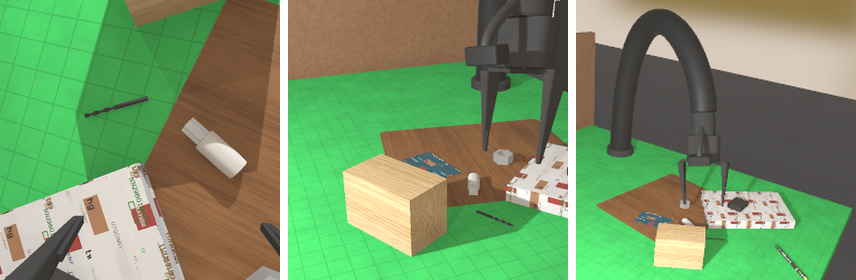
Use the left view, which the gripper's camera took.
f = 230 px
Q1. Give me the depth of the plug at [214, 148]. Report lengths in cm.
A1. Close to 14.8 cm.

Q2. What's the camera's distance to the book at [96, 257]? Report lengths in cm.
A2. About 15.1 cm.

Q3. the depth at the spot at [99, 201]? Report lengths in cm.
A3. Approximately 15.4 cm.

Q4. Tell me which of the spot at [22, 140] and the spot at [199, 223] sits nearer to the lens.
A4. Should be the spot at [199, 223].

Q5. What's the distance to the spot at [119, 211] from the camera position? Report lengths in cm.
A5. Estimated at 15.0 cm.

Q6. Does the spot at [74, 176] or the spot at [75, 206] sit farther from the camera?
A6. The more distant is the spot at [74, 176].

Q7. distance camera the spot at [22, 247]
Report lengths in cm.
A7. Close to 16.5 cm.

